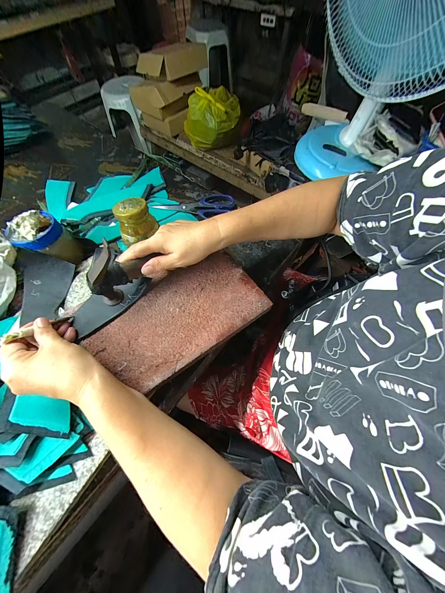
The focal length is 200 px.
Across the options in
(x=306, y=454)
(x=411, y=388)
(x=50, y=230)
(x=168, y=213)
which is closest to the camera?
(x=411, y=388)

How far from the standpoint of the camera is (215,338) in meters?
0.292

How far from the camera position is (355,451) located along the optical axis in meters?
0.162

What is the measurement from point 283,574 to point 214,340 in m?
0.207

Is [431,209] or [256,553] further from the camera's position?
[431,209]

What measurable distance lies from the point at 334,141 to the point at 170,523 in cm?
90.3

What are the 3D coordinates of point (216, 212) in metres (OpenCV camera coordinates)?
(-0.013, -0.185, 0.445)

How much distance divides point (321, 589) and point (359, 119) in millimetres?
881

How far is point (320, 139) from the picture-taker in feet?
2.050

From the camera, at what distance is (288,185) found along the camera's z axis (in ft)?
2.166

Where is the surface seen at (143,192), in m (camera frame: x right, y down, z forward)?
(-0.185, -0.242, 0.467)

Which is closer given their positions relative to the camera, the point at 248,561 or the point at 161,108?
the point at 248,561

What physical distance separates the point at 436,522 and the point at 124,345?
0.322m

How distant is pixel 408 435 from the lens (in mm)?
151

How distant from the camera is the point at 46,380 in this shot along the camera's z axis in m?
0.213

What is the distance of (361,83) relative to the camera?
44.5cm

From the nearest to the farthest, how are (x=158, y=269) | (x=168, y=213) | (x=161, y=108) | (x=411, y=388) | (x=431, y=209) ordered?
(x=411, y=388)
(x=431, y=209)
(x=158, y=269)
(x=168, y=213)
(x=161, y=108)

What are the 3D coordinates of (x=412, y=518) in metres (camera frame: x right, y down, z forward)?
(0.111, 0.130, 0.118)

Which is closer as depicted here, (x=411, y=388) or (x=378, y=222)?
(x=411, y=388)

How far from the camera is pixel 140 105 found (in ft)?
3.559

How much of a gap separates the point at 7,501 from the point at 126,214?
387mm

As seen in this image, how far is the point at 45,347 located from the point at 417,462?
1.164ft

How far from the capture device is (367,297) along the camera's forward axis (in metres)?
0.225
